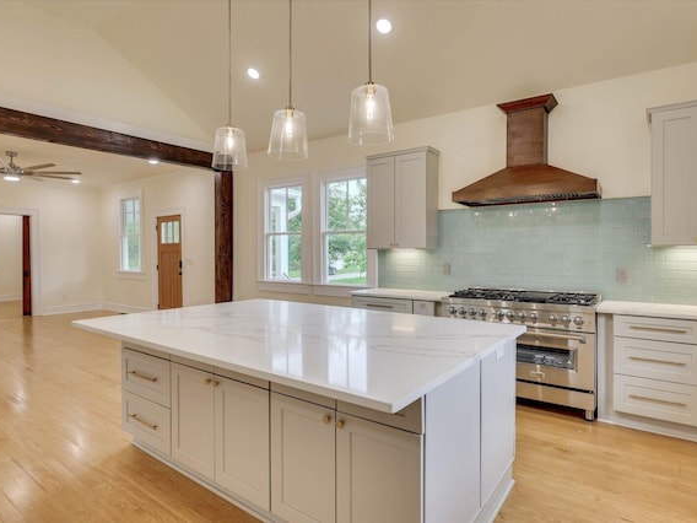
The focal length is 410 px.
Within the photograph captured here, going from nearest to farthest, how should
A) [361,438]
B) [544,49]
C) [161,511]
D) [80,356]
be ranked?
[361,438], [161,511], [544,49], [80,356]

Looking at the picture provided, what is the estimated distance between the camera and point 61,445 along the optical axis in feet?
9.08

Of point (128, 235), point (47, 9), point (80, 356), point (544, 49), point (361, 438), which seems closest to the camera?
point (361, 438)

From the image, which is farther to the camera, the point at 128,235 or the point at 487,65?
the point at 128,235

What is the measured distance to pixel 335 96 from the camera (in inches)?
182

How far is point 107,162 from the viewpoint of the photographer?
6.94m

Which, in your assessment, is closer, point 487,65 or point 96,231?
point 487,65

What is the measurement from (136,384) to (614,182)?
4.03 metres

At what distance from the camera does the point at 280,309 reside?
2.92m

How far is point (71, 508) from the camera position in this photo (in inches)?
82.5

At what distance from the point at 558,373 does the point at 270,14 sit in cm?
413

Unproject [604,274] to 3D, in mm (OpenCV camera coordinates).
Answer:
(2227, 112, 3652)

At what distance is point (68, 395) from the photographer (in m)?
3.70

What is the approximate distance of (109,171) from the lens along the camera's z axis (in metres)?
7.60

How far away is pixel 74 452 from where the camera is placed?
2667mm

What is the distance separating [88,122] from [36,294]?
5349 millimetres

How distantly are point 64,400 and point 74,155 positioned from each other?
4492mm

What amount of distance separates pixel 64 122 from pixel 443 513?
5.49 meters

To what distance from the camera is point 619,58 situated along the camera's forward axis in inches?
134

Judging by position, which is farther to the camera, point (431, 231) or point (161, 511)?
point (431, 231)

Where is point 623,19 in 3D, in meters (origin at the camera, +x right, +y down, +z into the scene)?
(2.04, -1.80, 3.11)

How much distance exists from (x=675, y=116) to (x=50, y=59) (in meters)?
6.02

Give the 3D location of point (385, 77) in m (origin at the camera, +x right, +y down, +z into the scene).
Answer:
(0.38, -1.87, 4.21)
